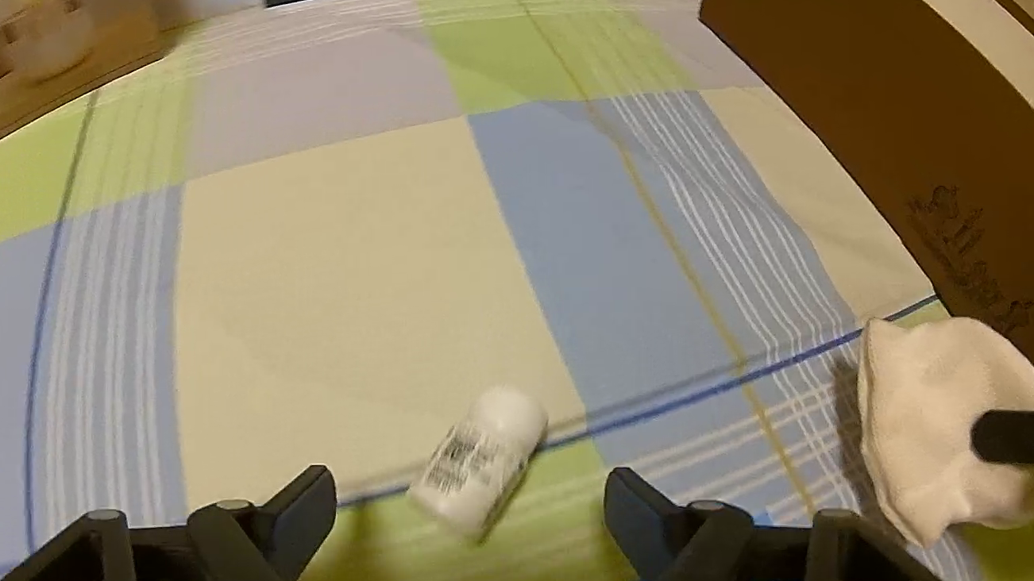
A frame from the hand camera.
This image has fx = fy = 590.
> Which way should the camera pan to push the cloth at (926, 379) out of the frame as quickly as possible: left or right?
Left.
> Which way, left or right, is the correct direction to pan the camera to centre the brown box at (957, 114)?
Right.
